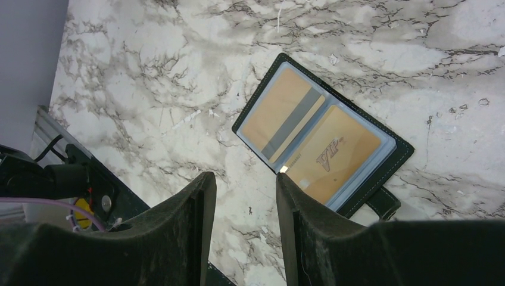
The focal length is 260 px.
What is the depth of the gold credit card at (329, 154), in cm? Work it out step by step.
True size ≈ 5.3 cm
Edge pixels: (306, 136), (352, 173)
Apparent size = √((352 - 306)² + (173 - 136)²) = 59 px
Distance from the camera = focal length × true size / apparent size = 260 × 5.3 / 59 = 23.4 cm
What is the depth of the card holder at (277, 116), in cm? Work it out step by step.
True size ≈ 15.7 cm
Edge pixels: (253, 94), (381, 185)
Apparent size = √((381 - 253)² + (185 - 94)²) = 157 px
Distance from the camera = focal length × true size / apparent size = 260 × 15.7 / 157 = 26.0 cm
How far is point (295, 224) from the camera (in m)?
0.084
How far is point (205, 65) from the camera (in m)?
0.335
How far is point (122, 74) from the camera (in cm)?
43.7
